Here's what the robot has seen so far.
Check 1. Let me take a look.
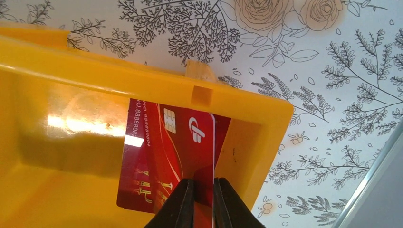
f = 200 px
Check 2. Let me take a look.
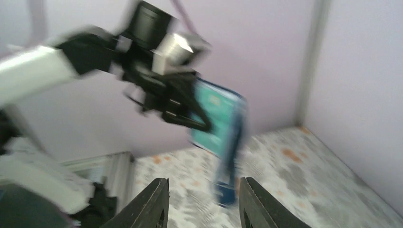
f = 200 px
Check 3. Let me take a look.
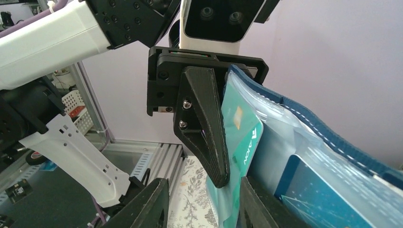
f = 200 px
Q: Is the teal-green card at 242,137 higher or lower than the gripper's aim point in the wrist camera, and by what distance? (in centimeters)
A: up by 1.7 cm
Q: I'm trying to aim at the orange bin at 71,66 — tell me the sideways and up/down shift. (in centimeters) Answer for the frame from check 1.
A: left by 4.4 cm / up by 5.8 cm
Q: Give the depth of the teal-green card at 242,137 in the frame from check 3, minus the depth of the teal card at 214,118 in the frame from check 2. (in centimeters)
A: -17.6 cm
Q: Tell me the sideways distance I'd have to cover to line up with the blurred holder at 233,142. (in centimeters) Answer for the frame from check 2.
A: right by 2.8 cm
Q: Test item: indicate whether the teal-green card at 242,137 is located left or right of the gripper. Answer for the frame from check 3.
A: right
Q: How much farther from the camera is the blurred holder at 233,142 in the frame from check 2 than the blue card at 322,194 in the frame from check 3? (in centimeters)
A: 15.8 cm
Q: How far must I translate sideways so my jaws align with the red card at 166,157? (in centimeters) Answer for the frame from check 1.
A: left by 2.1 cm
